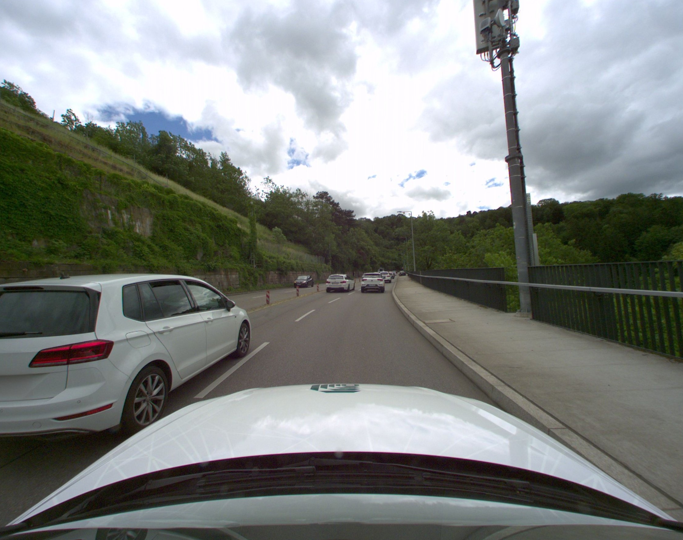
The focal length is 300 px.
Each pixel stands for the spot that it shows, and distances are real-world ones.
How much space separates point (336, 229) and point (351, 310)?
5797cm

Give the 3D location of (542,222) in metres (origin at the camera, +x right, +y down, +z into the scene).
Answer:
(19.64, -4.63, 30.01)

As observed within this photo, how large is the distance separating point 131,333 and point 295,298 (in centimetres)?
1601

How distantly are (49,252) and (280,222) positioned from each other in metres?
52.8

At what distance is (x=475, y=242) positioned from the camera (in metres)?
37.6

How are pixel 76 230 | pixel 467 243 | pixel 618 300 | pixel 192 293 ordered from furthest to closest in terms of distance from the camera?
1. pixel 467 243
2. pixel 76 230
3. pixel 618 300
4. pixel 192 293

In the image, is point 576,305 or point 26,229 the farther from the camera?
point 26,229

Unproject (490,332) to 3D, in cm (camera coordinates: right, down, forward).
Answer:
(304, 127, 621)

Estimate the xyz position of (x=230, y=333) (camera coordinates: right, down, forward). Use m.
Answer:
(-1.87, 1.05, 4.88)

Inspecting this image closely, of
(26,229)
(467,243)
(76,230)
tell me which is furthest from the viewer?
(467,243)

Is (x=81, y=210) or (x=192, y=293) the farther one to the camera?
(x=81, y=210)

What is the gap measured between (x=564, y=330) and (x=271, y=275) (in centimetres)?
2879

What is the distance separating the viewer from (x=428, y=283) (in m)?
22.1

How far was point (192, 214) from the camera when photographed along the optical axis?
2306 cm

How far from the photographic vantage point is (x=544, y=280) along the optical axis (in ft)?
22.5

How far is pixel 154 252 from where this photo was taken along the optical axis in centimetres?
1767

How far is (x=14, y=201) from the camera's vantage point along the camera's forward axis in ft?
36.7

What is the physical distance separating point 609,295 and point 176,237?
22.3 metres

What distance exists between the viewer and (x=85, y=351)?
2212mm

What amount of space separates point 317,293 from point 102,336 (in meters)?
20.9

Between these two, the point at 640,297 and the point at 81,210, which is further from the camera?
the point at 81,210

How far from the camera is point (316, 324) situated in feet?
29.4

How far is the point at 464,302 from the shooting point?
11596 millimetres
